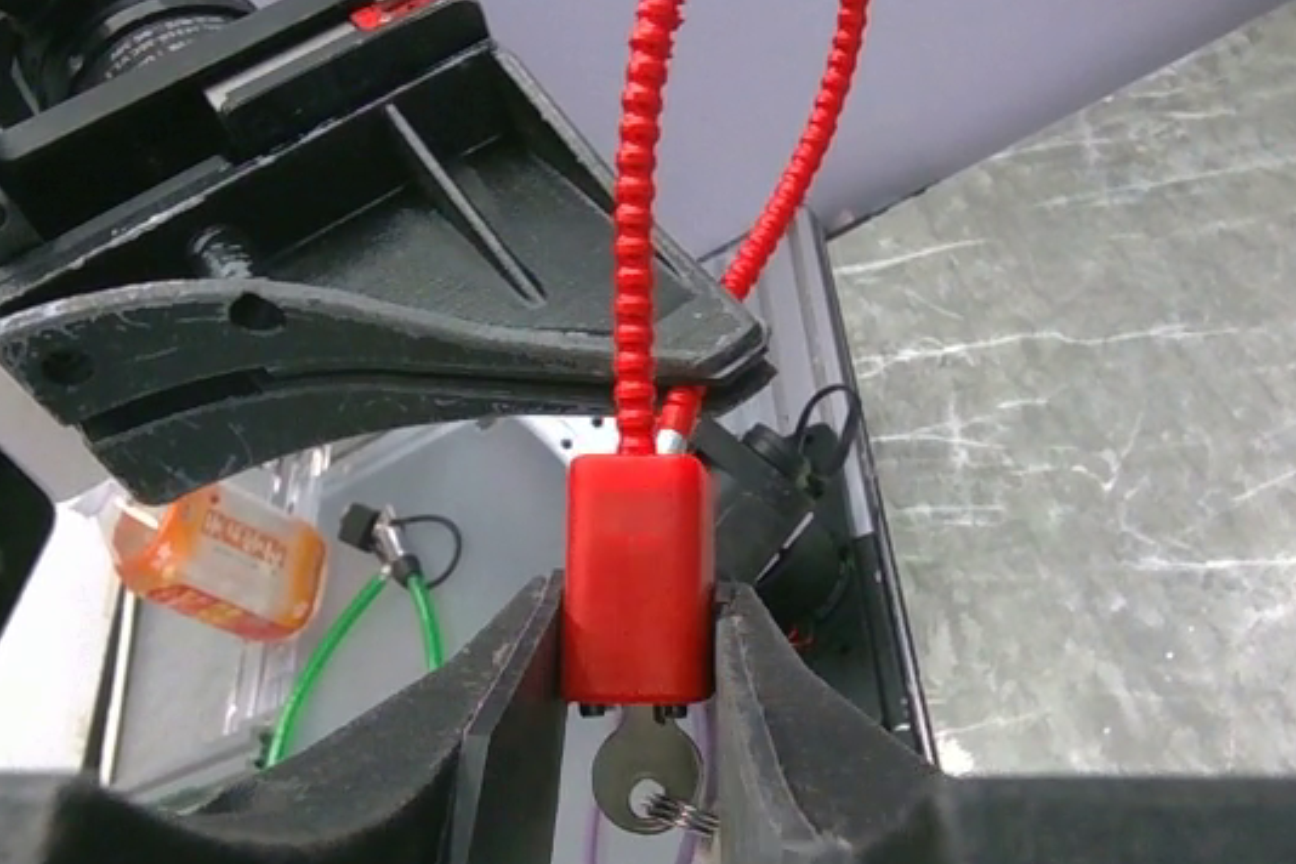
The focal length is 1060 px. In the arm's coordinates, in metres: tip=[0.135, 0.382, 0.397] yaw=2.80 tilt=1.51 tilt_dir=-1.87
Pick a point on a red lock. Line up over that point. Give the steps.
Red lock: at (637, 569)
Where the gripper would land: (640, 600)
Offset right in the picture ~ 0.009 m
Offset up in the picture ~ -0.004 m
Picture right, in the arm's axes = (cos(yaw), sin(yaw)) = (cos(2.80), sin(2.80)) = (-0.942, 0.335)
Picture up, in the arm's axes = (-sin(yaw), cos(yaw)) = (-0.335, -0.942)
Move = offset right * picture right + offset up * picture up = 0.009 * (-0.942, 0.335) + (-0.004) * (-0.335, -0.942) = (-0.007, 0.007) m
Target = tip + move = (0.135, 0.382) + (-0.007, 0.007) = (0.128, 0.389) m
Distance to move = sqrt((-0.007)**2 + 0.007**2) = 0.010 m
Lined up before the move (within 0.02 m)? 0.010 < 0.02, so yes
